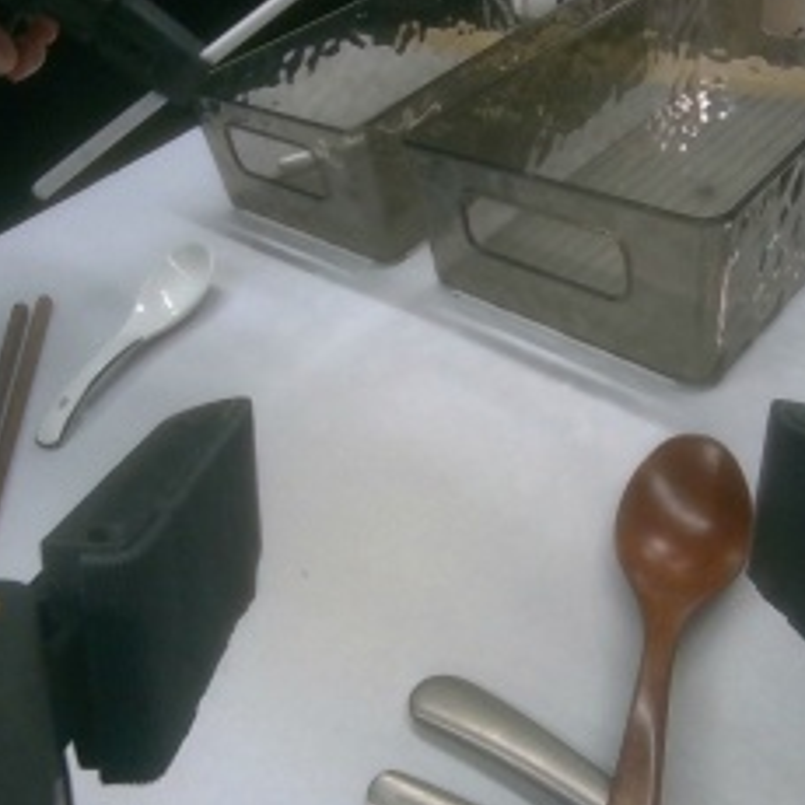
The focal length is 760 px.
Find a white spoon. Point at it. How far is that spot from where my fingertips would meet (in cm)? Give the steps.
Where the fingertips would meet: at (496, 436), depth ~ 11.2 cm
White spoon: at (173, 292), depth ~ 40.5 cm
Forward = object depth - fingertip depth = 40.5 - 11.2 = 29.3 cm
Right of the fingertips ~ -14.9 cm
Down from the fingertips ~ -6.0 cm
Distance = sqrt(forward**2 + right**2 + down**2) = sqrt(29.3**2 + (-14.9)**2 + (-6.0)**2) = 33.4 cm
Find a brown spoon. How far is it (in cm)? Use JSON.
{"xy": [687, 498], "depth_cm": 23.8}
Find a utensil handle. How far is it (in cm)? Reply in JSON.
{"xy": [456, 708], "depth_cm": 21.5}
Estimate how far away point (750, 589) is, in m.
0.23
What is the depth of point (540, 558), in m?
0.26
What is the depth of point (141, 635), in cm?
6.5
